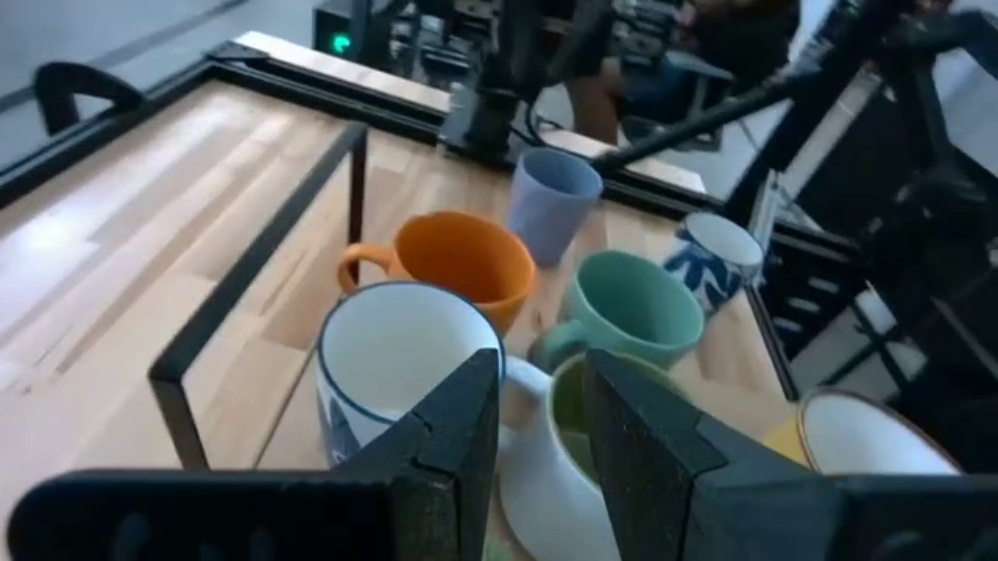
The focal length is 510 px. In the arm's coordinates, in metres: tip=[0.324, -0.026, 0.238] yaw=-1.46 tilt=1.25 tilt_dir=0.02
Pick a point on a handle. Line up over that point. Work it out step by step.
Handle: at (362, 251)
Where the gripper would land: below the picture
Offset right in the picture ≈ -0.068 m
Offset up in the picture ≈ 0.175 m
Picture right, in the arm's axes = (cos(yaw), sin(yaw)) = (cos(-1.46), sin(-1.46)) = (0.111, -0.994)
Picture up, in the arm's axes = (-sin(yaw), cos(yaw)) = (0.994, 0.111)
Move = offset right · picture right + offset up · picture up = -0.068 · (0.111, -0.994) + 0.175 · (0.994, 0.111) = (0.166, 0.087) m
New position = tip + move = (0.324, -0.026) + (0.166, 0.087) = (0.490, 0.061) m
Distance to move = √(0.166² + 0.087²) = 0.187 m
Lined up to begin with (within 0.02 m)? 0.187 ≥ 0.02, so no
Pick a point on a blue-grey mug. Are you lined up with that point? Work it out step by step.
Blue-grey mug: at (714, 259)
Where the gripper would land: below the picture
Offset right in the picture ≈ 0.228 m
Offset up in the picture ≈ 0.303 m
Picture right, in the arm's axes = (cos(yaw), sin(yaw)) = (cos(-1.46), sin(-1.46)) = (0.111, -0.994)
Picture up, in the arm's axes = (-sin(yaw), cos(yaw)) = (0.994, 0.111)
Move = offset right · picture right + offset up · picture up = 0.228 · (0.111, -0.994) + 0.303 · (0.994, 0.111) = (0.326, -0.193) m
New position = tip + move = (0.324, -0.026) + (0.326, -0.193) = (0.650, -0.219) m
Distance to move = √(0.326² + (-0.193)²) = 0.379 m
Lined up (within 0.02 m)? 0.379 ≥ 0.02, so no
